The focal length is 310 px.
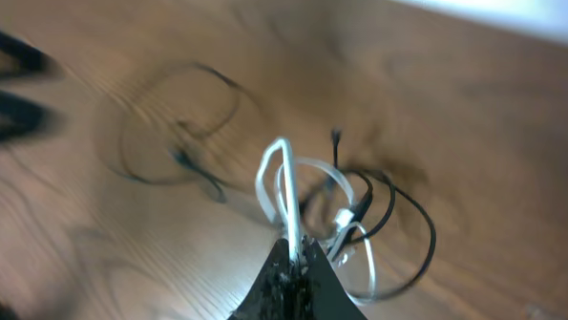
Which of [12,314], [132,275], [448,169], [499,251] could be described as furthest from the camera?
[12,314]

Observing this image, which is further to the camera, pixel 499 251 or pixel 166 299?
pixel 166 299

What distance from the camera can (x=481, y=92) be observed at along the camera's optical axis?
1.230ft

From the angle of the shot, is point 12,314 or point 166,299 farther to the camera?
point 12,314

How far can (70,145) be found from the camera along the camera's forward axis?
568 mm

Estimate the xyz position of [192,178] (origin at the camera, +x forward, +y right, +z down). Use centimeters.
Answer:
(46.9, -13.8, 2.7)

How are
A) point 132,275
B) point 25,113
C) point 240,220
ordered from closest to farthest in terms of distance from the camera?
point 25,113 < point 240,220 < point 132,275

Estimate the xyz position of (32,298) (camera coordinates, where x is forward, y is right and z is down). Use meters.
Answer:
(0.505, -0.407, 0.224)

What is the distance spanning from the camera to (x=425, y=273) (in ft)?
1.129

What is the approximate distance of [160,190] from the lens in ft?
1.578

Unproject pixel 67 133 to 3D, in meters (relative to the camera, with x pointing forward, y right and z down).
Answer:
(0.578, -0.405, -0.050)

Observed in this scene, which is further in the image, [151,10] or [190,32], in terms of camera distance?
[151,10]

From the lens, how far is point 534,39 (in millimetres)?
371

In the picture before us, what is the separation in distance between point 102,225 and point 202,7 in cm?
41.3

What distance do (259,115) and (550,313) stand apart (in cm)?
40.4

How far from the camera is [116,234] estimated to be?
1.592 feet

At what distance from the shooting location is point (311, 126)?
0.432 m

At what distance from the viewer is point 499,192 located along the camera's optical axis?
0.342 m

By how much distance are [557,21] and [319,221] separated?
0.364 meters

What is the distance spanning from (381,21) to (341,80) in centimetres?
10.6

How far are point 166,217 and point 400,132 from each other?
13.93 inches

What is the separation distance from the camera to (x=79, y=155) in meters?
0.553

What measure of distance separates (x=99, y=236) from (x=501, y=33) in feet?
2.117
